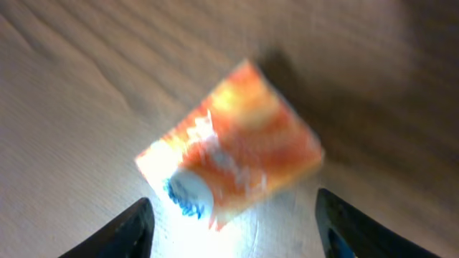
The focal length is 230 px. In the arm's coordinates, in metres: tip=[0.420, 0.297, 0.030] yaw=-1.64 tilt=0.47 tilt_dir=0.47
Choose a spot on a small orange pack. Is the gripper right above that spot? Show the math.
Small orange pack: at (229, 153)
Spot straight below the gripper: (230, 207)
Offset right in the image ≈ 0.000 m
Offset up in the image ≈ 0.024 m
Image right, in the arm's axes = (cos(yaw), sin(yaw)) = (cos(-1.64), sin(-1.64)) = (-0.069, -0.998)
Image up, in the arm's axes = (-sin(yaw), cos(yaw)) = (0.998, -0.069)
Move = offset right * image right + offset up * image up = 0.000 * (-0.069, -0.998) + 0.024 * (0.998, -0.069) = (0.024, -0.002) m
New position = tip + move = (0.420, 0.297) + (0.024, -0.002) = (0.444, 0.295) m
Length of the move = sqrt(0.024^2 + (-0.002)^2) = 0.024 m
Lined up (within 0.02 m)? 0.024 >= 0.02, so no
